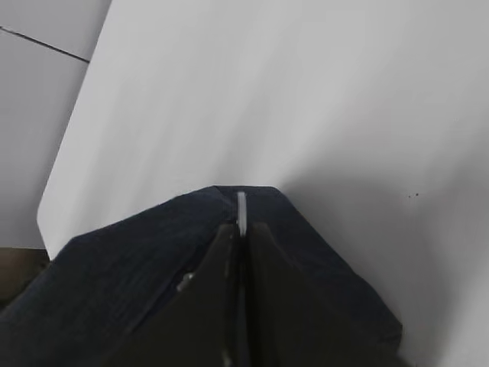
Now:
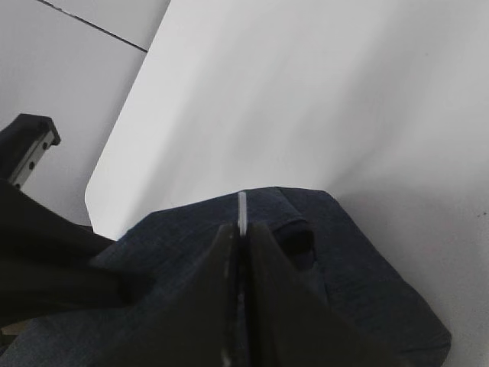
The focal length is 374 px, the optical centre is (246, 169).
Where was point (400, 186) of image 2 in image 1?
[340, 175]
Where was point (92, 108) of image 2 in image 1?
[36, 125]
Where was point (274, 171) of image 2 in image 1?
[220, 173]
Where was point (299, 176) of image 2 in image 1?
[244, 175]
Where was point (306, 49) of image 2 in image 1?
[242, 44]
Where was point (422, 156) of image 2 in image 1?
[358, 142]
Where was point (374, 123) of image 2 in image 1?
[311, 113]
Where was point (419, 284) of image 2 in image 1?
[366, 275]
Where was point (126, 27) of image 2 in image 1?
[64, 37]
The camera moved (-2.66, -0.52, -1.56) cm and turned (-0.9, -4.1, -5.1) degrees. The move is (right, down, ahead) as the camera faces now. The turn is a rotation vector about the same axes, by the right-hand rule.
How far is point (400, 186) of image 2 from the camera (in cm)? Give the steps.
In image 1: (340, 175)
Lens distortion: small
Corrected for the turn = (340, 175) rotated by (0.9, 4.1, 5.1) degrees = (368, 179)
Parallax in x = 368 − 400 = -32 px
Pixels from centre = 368 − 246 = 122 px
Depth = (focal length × move right − pixels from centre × move ahead) ÷ parallax = (374 × (-2.66) − 122 × (-1.56)) ÷ (-32) = (-994.84 − (-190.32)) ÷ (-32) = -804.52 ÷ (-32) = 25.1 cm
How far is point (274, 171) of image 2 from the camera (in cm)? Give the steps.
In image 1: (220, 173)
Lens distortion: small
Corrected for the turn = (220, 173) rotated by (0.9, 4.1, 5.1) degrees = (247, 166)
Parallax in x = 247 − 274 = -27 px
Pixels from centre = 247 − 246 = 1 px
Depth = (focal length × move right − pixels from centre × move ahead) ÷ parallax = (374 × (-2.66) − 1 × (-1.56)) ÷ (-27) = (-994.84 − (-1.56)) ÷ (-27) = -993.28 ÷ (-27) = 36.8 cm
